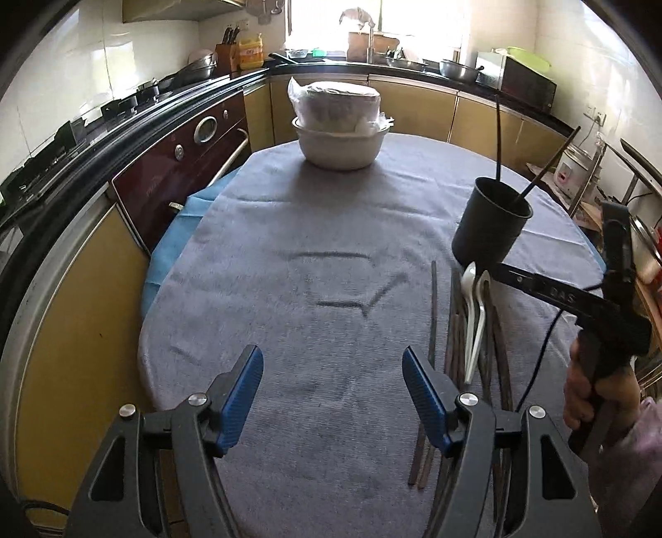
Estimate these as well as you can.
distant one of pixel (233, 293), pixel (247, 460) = pixel (233, 293)
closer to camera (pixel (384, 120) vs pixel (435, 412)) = pixel (435, 412)
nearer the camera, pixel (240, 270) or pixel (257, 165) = pixel (240, 270)
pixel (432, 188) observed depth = 41 centimeters
